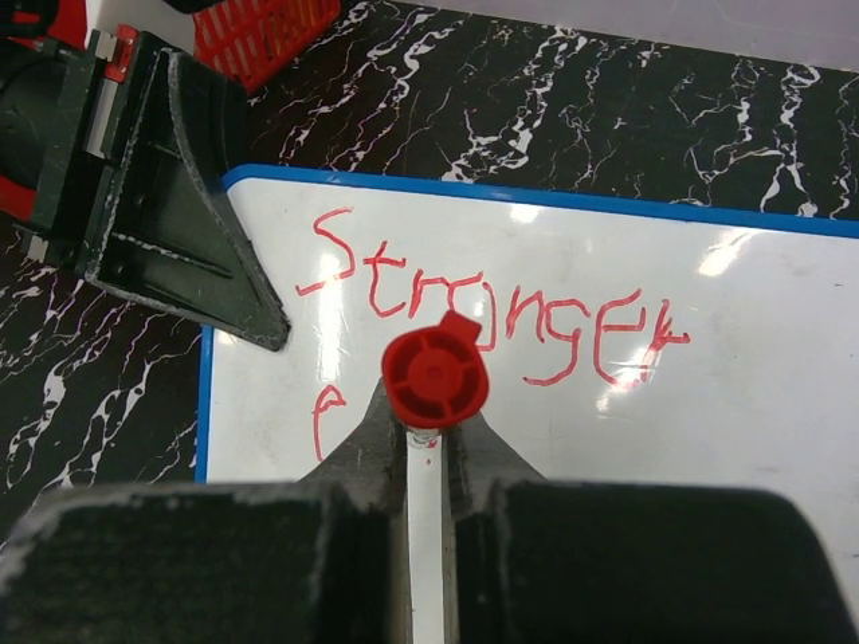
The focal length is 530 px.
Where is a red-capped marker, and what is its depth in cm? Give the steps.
Pixel: (434, 372)
Edge pixels: (382, 378), (482, 363)
Size in the image = sqrt((482 - 382)^2 + (378 - 363)^2) = 101 px
Physical size ≈ 1.5 cm
Distance = focal length * physical size / size in the image = 530 * 1.5 / 101 = 7.9 cm
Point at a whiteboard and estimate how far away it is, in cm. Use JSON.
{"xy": [666, 342], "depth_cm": 19.6}
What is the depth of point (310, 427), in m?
0.232
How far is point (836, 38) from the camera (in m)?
0.441
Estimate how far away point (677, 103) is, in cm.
45.3
